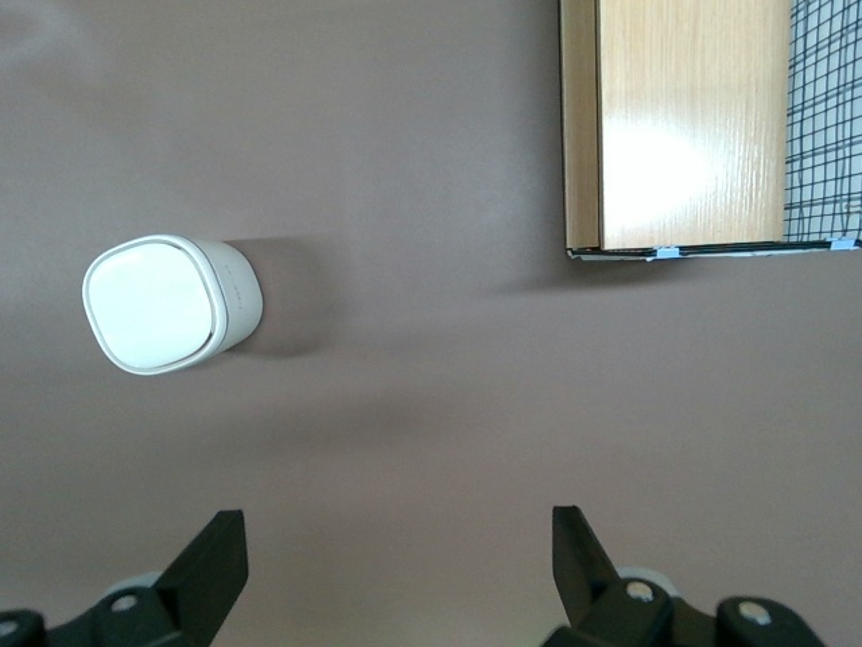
I'm curious how wide the lid at (148, 302) is. Measure in cm.
12.4 centimeters
i need the depth for the lid at (148, 302)
Measure in cm.
Close to 50.0 centimeters.
